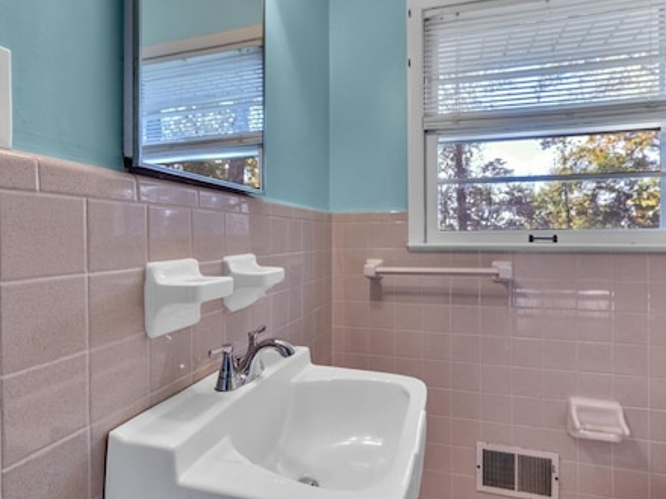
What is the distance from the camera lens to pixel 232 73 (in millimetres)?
1026

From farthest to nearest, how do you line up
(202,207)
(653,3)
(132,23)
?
(653,3) > (202,207) > (132,23)

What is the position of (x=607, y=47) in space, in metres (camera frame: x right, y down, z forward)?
(1.03, -0.75, 1.40)

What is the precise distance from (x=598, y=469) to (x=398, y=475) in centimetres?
129

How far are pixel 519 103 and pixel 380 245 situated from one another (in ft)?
2.60

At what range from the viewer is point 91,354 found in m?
0.64

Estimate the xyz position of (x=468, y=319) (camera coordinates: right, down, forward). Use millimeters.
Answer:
(546, 278, 1576)

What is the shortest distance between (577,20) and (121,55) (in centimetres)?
157

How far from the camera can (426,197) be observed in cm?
166

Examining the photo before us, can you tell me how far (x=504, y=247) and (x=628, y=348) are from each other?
0.56 metres

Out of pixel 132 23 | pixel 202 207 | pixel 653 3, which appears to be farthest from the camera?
pixel 653 3

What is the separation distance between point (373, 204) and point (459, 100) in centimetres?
56

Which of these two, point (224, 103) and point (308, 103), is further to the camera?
point (308, 103)

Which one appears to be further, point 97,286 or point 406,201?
point 406,201

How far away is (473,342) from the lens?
1.58 meters

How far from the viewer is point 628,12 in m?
1.38

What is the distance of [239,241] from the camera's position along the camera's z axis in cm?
104

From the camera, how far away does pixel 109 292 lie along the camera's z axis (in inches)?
26.2

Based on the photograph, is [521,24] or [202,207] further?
[521,24]

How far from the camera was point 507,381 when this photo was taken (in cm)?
154

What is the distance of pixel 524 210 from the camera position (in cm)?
157

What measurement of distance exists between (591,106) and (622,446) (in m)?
1.26

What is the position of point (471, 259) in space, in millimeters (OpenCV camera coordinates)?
(555, 36, 1559)
